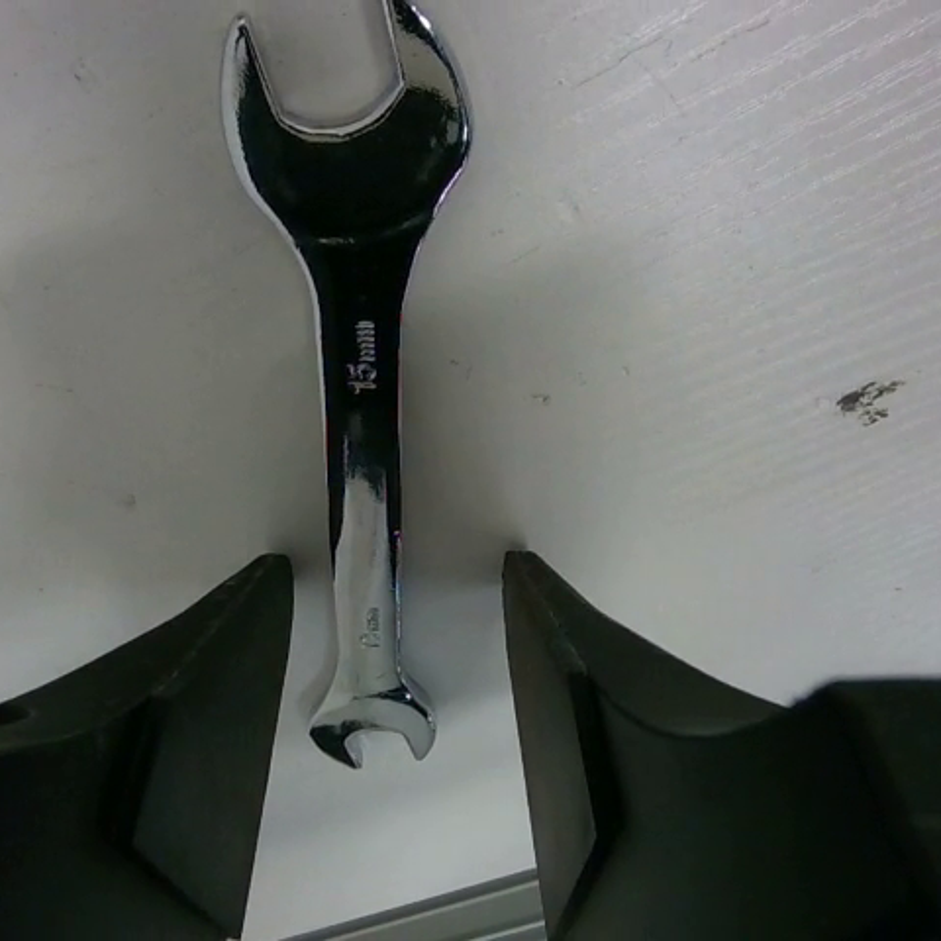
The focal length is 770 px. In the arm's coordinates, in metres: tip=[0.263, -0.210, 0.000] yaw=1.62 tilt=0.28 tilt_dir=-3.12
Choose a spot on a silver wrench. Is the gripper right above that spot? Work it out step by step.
Silver wrench: at (355, 191)
Where the gripper would land: (394, 565)
Offset right in the picture ≈ -0.003 m
Offset up in the picture ≈ 0.072 m
Picture right, in the arm's axes = (cos(yaw), sin(yaw)) = (cos(1.62), sin(1.62)) = (-0.049, 0.999)
Picture up, in the arm's axes = (-sin(yaw), cos(yaw)) = (-0.999, -0.049)
Move = offset right × picture right + offset up × picture up = -0.003 × (-0.049, 0.999) + 0.072 × (-0.999, -0.049) = (-0.072, -0.007) m
Goal = tip + move = (0.263, -0.210) + (-0.072, -0.007) = (0.191, -0.217) m
Distance to move = √((-0.072)² + (-0.007)²) = 0.072 m
Lined up (within 0.02 m)? 0.072 ≥ 0.02, so no
